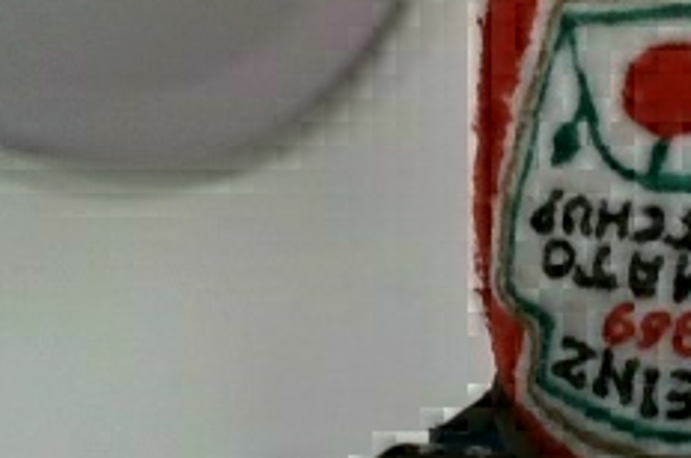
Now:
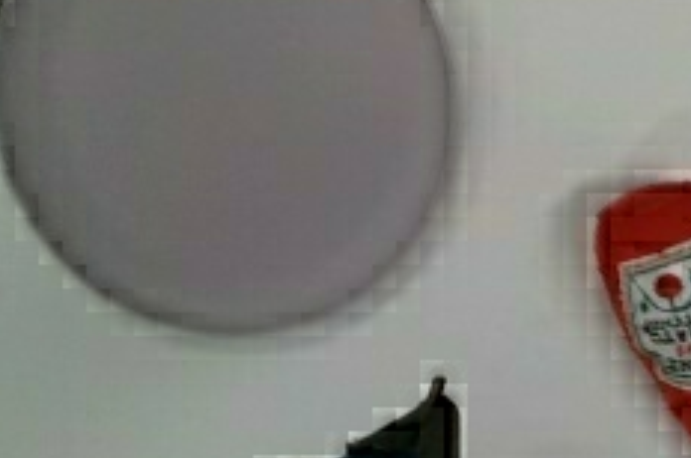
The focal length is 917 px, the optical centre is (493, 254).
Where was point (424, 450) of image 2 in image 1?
on the gripper
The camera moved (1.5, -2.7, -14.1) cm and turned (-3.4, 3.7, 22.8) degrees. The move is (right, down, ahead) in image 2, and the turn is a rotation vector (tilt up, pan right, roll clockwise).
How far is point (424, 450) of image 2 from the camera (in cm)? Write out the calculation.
In image 1: it moves with the camera, so can't triangulate
Depth ≈ 13.0 cm
